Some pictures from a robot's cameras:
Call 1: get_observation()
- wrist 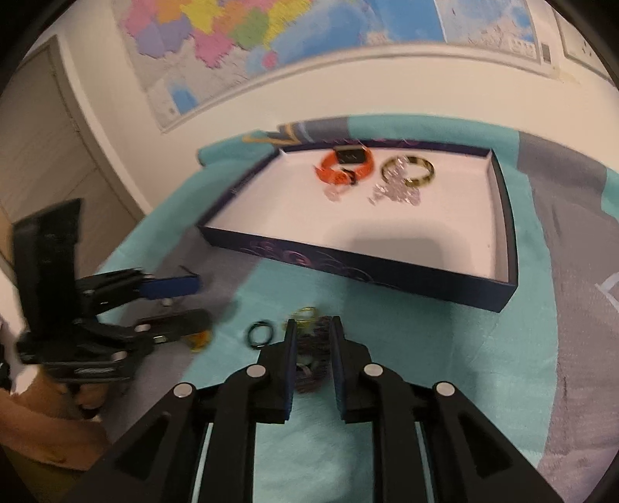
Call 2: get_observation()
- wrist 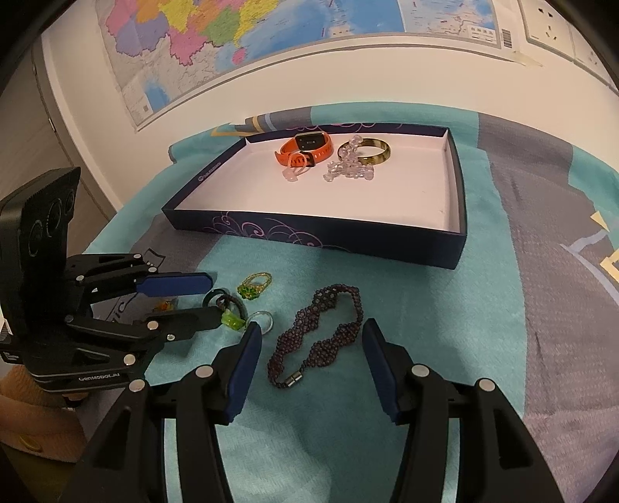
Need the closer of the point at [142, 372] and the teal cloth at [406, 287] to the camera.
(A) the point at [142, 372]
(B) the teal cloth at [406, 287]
(A)
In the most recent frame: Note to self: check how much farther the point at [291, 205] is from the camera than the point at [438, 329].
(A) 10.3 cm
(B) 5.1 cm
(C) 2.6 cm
(A)
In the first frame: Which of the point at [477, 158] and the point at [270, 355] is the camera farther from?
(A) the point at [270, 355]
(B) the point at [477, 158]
(B)
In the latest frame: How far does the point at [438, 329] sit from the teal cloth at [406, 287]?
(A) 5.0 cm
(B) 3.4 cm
(B)
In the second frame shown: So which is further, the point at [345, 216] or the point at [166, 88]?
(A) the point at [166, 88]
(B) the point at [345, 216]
(A)
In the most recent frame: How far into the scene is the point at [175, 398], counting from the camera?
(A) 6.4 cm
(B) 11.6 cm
(A)
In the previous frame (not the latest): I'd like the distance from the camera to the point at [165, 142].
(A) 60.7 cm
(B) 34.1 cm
(A)
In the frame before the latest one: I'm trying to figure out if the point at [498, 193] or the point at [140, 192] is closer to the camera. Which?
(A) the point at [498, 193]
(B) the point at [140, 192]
(A)
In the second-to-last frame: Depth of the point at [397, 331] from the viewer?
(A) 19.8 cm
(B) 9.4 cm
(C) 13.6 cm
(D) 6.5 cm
(C)
